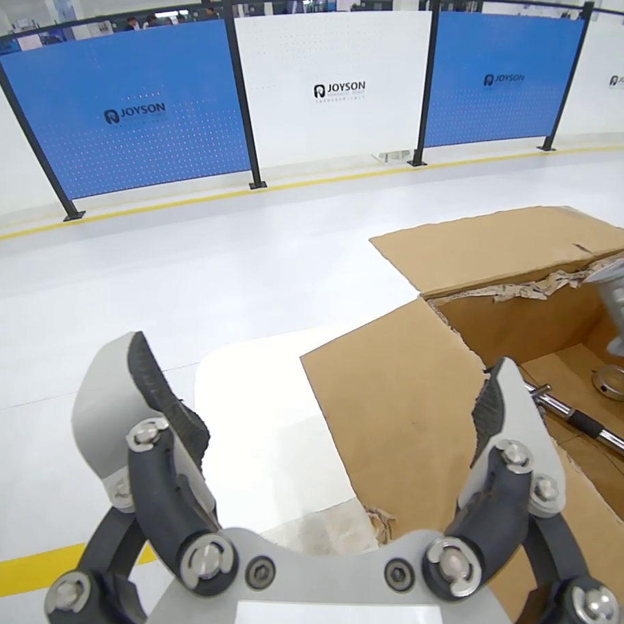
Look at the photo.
**How long is the fence panels at its longest point? Tell me briefly.**
Along its longest axis, the fence panels measures 1.39 meters.

**How far is the fence panels from where the picture was taken? Tell me briefly.**
The depth of the fence panels is 2.18 meters.

